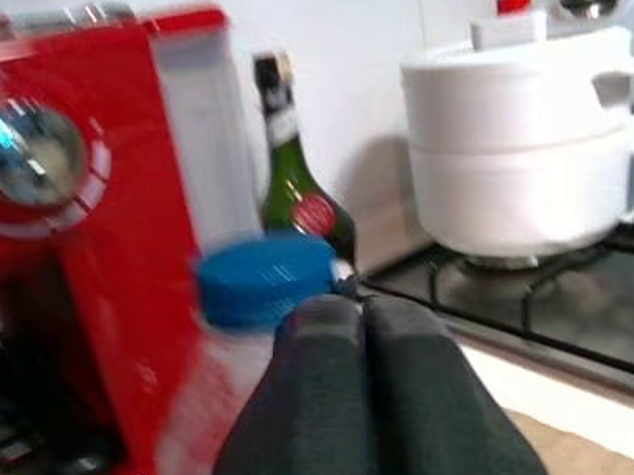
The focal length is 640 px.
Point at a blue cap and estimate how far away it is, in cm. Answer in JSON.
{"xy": [254, 280], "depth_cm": 12.6}
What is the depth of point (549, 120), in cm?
49.0
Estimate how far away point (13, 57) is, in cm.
27.3
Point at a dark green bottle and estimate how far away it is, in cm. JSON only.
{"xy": [295, 204], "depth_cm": 53.4}
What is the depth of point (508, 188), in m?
0.516
